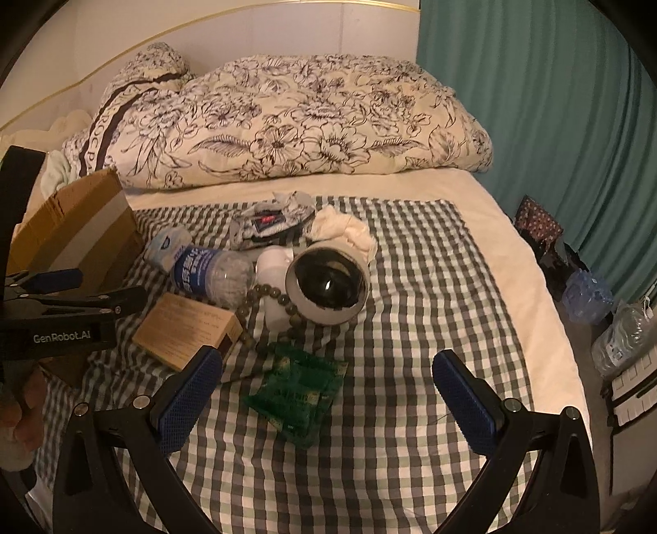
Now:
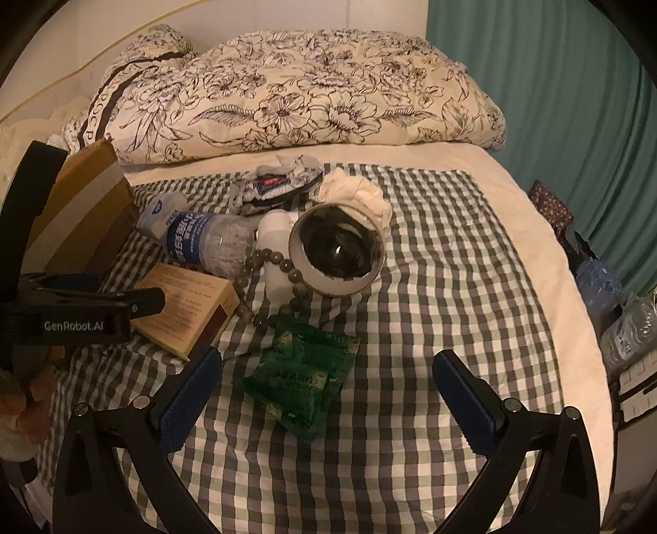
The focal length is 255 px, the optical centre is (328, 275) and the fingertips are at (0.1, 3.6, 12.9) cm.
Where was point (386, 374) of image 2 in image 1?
[370, 392]
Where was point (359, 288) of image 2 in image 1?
[347, 318]
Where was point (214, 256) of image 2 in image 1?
[219, 288]
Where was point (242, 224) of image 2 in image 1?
[243, 259]
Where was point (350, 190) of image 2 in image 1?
[339, 228]
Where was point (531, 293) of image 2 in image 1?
[505, 317]
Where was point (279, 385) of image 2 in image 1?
[280, 402]
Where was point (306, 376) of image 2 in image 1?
[302, 395]
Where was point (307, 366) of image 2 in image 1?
[303, 386]
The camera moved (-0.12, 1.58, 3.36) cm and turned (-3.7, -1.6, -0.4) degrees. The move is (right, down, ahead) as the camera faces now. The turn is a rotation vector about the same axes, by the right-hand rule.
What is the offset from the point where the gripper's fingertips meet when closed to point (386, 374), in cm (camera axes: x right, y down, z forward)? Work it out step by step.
Match in image 1: (370, 392)
Lens distortion: small
Corrected for the turn = (370, 392) rotated by (3.7, 1.6, 0.4) degrees = (375, 373)
Shift in x = 375 − 386 = -11 px
Pixels from centre = 375 − 328 = 47 px
Depth = (focal length × move right − pixels from centre × move ahead) / shift = (255 × (-0.12) − 47 × 3.36) / (-11) = (-30.6 − 157.92) / (-11) = -188.52 / (-11) = 17.1 cm
Right of the camera ≈ 4.2 cm
Down from the camera ≈ 7.2 cm
From the fingertips = (right, down, depth) − fingertips = (4.2, 7.2, 17.1) − (0.1, 3.6, 12.9) = (4.1, 3.6, 4.2) cm
Would the fingertips close on that exact spot? no
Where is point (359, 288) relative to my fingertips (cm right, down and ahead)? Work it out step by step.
Match in image 1: (347, 318)
Lens distortion: too large to triangulate
Depth by eye ≈ 22.4 cm
Right of the camera = (x − centre x) × depth / focal length = (359 − 328) × 22.4 / 255 = 2.7 cm
Down from the camera = (y − centre y) × depth / focal length = (288 − 275) × 22.4 / 255 = 1.1 cm
From the fingertips = (right, down, depth) − fingertips = (2.7, 1.1, 22.4) − (0.1, 3.6, 12.9) = (2.6, -2.5, 9.5) cm
Would the fingertips close on that exact spot? no
